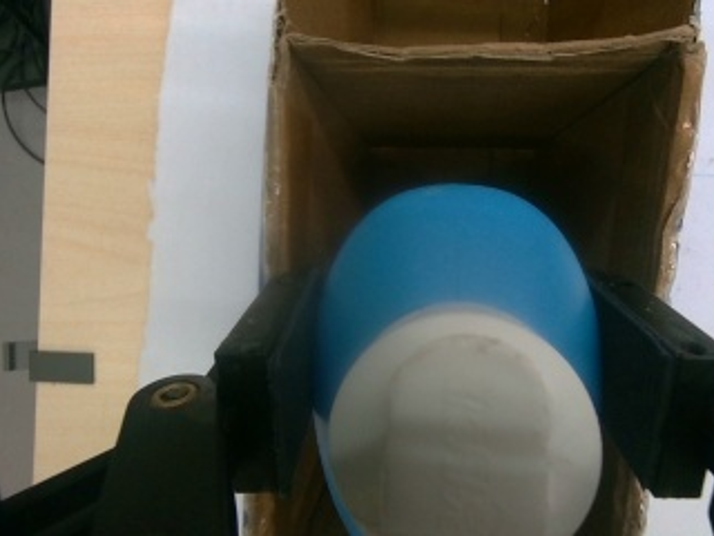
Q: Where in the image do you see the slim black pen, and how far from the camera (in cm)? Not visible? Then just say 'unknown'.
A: unknown
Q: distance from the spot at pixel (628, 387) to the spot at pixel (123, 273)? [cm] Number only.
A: 30.8
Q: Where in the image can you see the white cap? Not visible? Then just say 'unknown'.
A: (460, 336)
